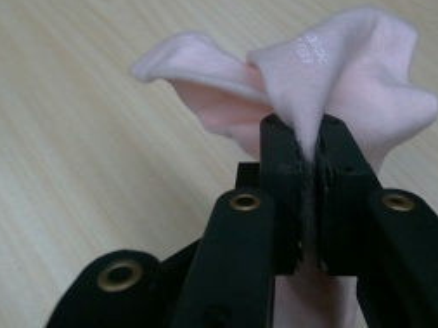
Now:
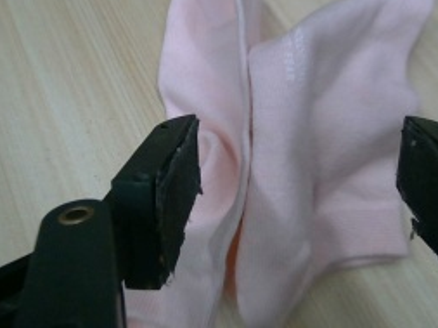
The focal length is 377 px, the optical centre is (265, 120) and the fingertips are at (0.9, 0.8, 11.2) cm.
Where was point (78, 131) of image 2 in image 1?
[20, 198]
